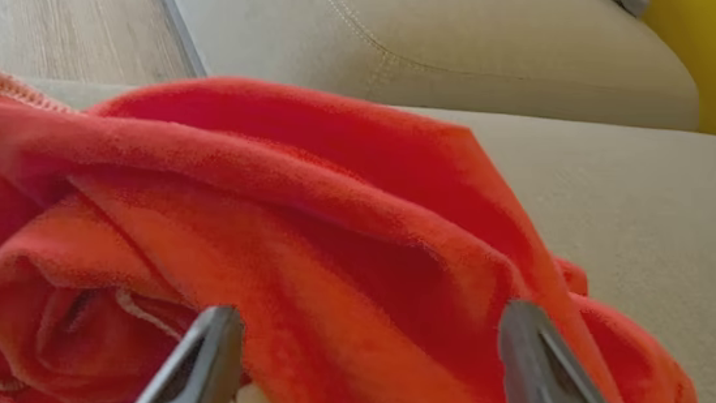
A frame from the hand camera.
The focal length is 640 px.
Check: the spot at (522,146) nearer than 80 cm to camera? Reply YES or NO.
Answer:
YES
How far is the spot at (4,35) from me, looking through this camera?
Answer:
~94.6 cm
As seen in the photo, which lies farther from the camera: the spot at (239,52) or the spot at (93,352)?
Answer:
the spot at (239,52)
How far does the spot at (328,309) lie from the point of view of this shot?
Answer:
~13.0 cm
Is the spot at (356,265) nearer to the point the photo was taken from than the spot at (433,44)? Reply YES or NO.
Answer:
YES
